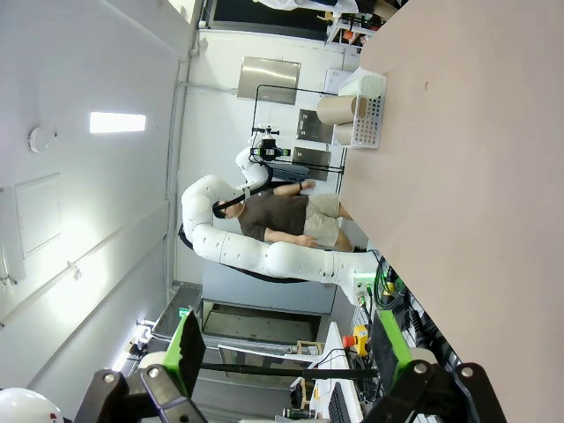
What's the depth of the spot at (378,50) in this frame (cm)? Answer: 80.8
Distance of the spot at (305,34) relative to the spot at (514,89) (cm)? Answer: 386.1
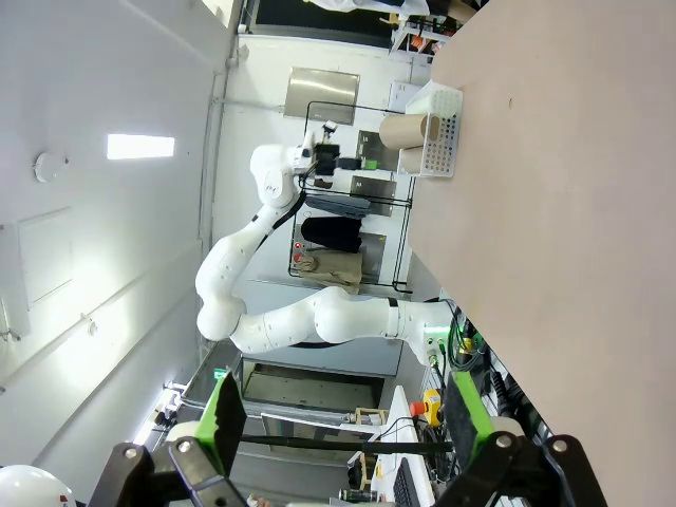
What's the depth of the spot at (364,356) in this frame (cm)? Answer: 416.7
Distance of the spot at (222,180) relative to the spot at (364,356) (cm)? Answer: 248.9
